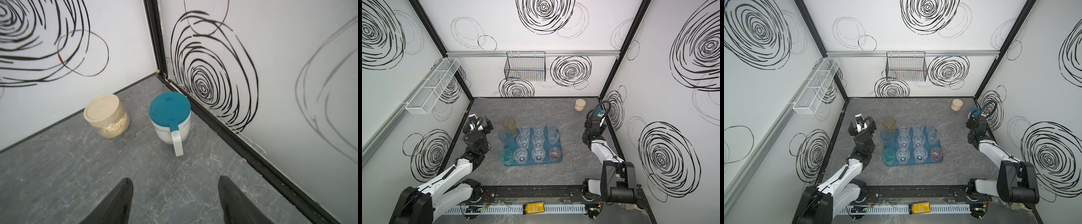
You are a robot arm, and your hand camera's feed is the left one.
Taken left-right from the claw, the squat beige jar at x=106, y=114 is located 0.143 metres left.
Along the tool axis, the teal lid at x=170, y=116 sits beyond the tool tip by 0.145 metres.
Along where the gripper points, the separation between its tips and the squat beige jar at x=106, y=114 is 0.177 metres.
